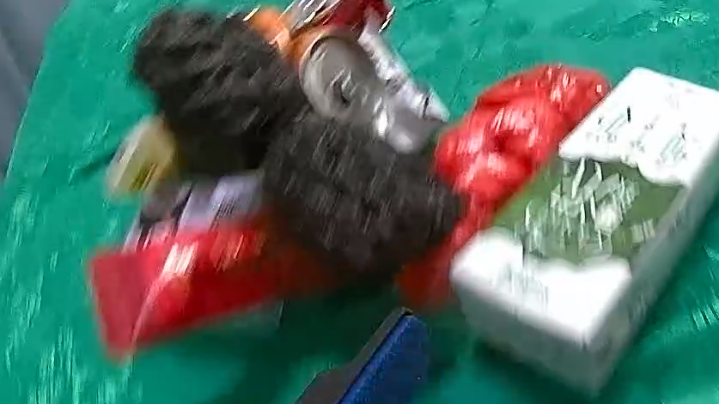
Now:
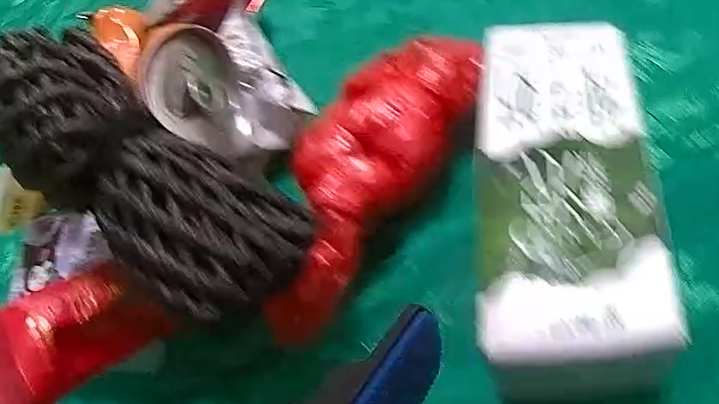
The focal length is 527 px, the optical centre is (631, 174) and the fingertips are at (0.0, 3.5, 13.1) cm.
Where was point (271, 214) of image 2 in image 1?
[422, 189]
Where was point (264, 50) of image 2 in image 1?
[397, 64]
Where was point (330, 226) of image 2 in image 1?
[465, 211]
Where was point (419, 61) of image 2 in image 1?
[551, 83]
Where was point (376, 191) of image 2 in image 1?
[507, 186]
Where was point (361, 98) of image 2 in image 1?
[495, 109]
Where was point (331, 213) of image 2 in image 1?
[468, 199]
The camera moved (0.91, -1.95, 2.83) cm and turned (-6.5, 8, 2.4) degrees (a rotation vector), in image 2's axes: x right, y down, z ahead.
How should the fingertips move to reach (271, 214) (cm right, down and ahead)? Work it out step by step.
In image 1: (422, 189)
Lens distortion: too large to triangulate
Estimated depth ≈ 11.1 cm
Right of the camera ≈ -9.1 cm
Down from the camera ≈ 1.0 cm
Offset = (right, down, depth) - fingertips = (-9.1, 1.0, 11.1) - (0.0, 3.5, 13.1) = (-9.1, -2.5, -2.0) cm
Between the fingers? no
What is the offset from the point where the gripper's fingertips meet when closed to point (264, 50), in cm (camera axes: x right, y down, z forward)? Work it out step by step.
In image 1: (397, 64)
Lens distortion: too large to triangulate
Estimated depth ≈ 17.1 cm
Right of the camera ≈ -14.9 cm
Down from the camera ≈ -5.1 cm
Offset = (right, down, depth) - fingertips = (-14.9, -5.1, 17.1) - (0.0, 3.5, 13.1) = (-14.9, -8.6, 4.0) cm
Between the fingers? no
